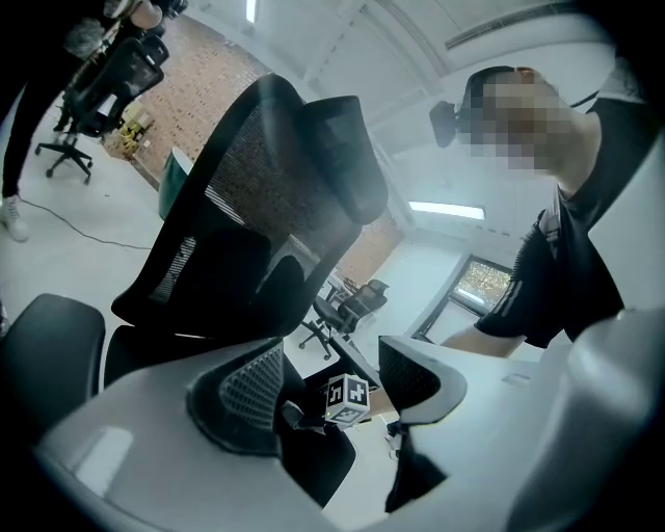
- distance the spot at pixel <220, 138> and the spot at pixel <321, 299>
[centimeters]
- 199.2 centimeters
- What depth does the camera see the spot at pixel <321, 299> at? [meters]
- 2.052 meters
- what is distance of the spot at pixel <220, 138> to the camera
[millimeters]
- 172 millimeters
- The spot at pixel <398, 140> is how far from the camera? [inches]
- 74.5 inches
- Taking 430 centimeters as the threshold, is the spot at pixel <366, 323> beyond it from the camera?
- no
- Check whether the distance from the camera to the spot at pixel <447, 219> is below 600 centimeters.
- yes
